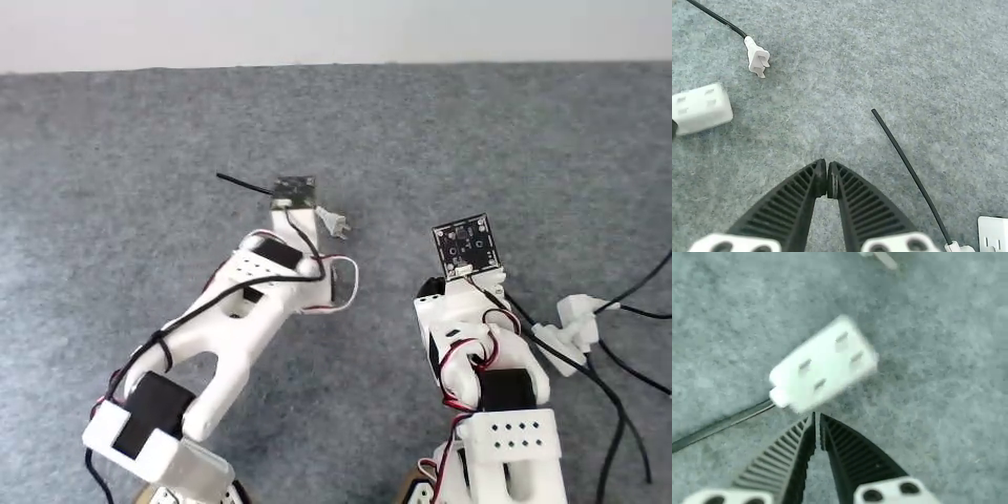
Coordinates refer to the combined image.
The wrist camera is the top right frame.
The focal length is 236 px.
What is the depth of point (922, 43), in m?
0.282
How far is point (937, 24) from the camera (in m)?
0.299
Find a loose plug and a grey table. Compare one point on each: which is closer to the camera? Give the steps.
Loose plug: at (757, 58), depth ≈ 22.1 cm
Grey table: at (882, 63), depth ≈ 26.3 cm
Depths: 22.1 < 26.3
Closer to the camera: loose plug
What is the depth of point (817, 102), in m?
0.232
